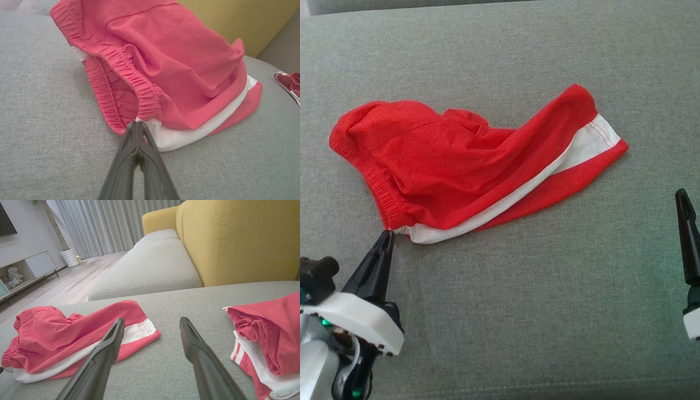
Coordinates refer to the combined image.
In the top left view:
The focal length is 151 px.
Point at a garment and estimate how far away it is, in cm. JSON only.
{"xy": [174, 66], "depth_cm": 12.6}
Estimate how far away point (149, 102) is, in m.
0.108
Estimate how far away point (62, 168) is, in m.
0.109
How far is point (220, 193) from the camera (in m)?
0.133
